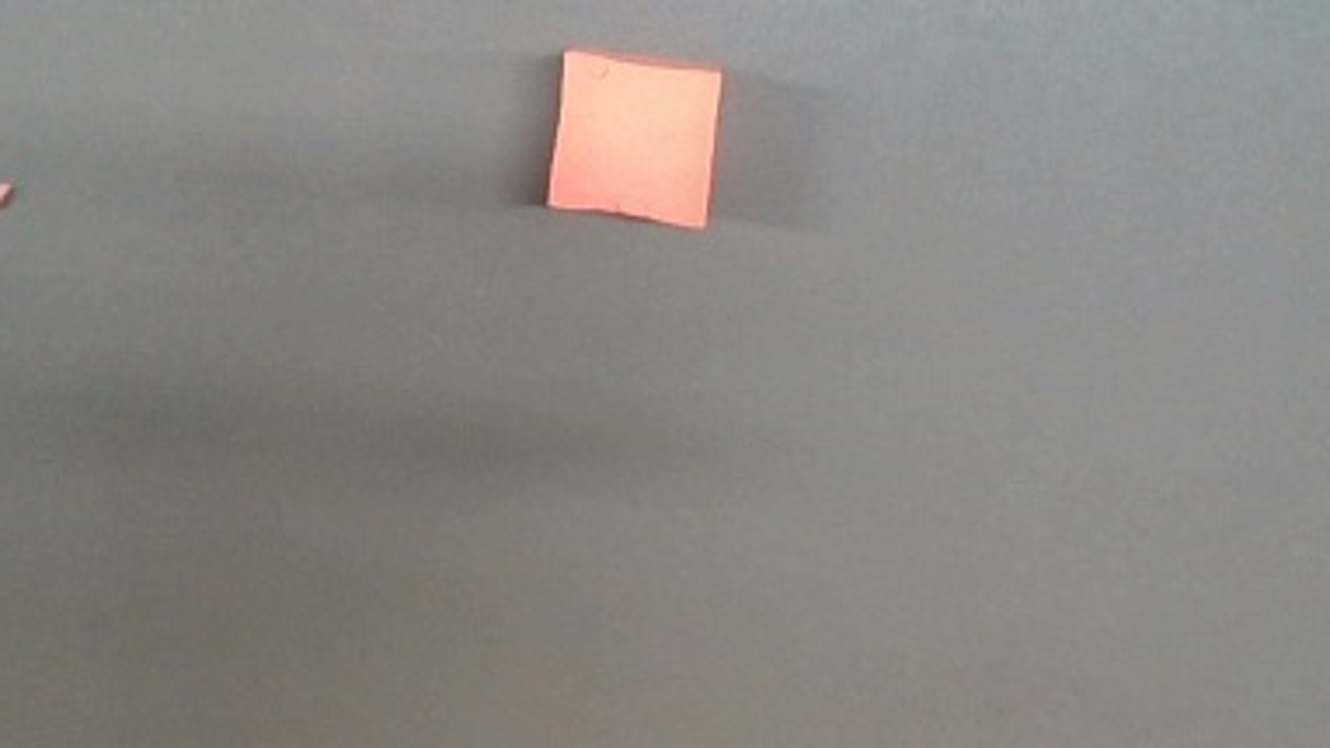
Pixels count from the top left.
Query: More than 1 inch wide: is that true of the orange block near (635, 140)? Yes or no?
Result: yes
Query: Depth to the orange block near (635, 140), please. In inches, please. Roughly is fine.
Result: Its depth is about 21 inches.
